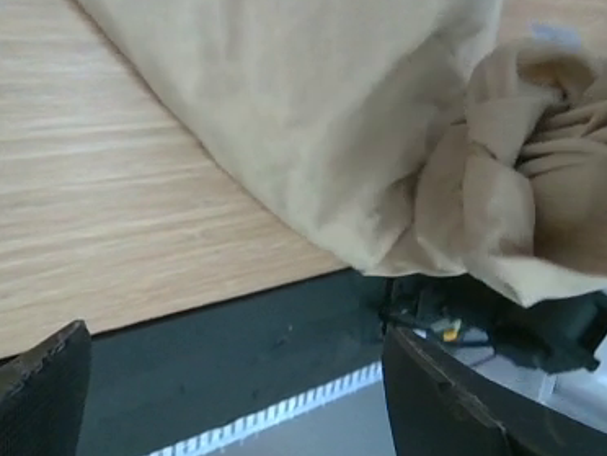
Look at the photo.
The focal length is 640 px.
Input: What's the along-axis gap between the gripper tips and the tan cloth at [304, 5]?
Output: 11.0 in
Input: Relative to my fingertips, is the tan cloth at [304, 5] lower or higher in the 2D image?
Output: higher
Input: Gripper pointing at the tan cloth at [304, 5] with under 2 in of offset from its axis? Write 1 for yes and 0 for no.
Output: 0
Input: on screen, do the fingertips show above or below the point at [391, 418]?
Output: above
